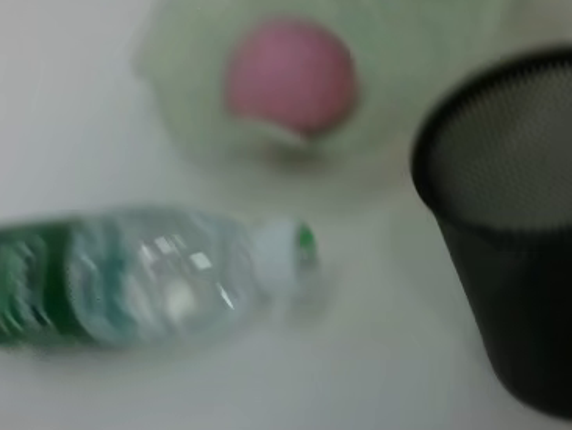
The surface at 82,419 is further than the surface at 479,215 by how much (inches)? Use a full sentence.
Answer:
In this image, the surface at 82,419 is behind the surface at 479,215 by roughly 2.9 inches.
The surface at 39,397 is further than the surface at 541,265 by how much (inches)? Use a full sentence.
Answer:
In this image, the surface at 39,397 is behind the surface at 541,265 by roughly 6.3 inches.
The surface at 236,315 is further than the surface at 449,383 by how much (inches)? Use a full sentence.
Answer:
In this image, the surface at 236,315 is behind the surface at 449,383 by roughly 2.5 inches.
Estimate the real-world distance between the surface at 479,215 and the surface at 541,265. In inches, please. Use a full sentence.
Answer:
The actual distance between the surface at 479,215 and the surface at 541,265 is close to 2.7 inches.
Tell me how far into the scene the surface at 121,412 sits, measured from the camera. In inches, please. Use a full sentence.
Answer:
In this image, the depth of the surface at 121,412 is roughly 15.7 inches.
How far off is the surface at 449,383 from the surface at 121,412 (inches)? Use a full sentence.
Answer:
The estimated distance from the surface at 449,383 to the surface at 121,412 is 5.5 inches.
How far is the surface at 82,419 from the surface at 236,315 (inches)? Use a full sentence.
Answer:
The vector from the surface at 82,419 to the surface at 236,315 has a length of 3.1 inches.
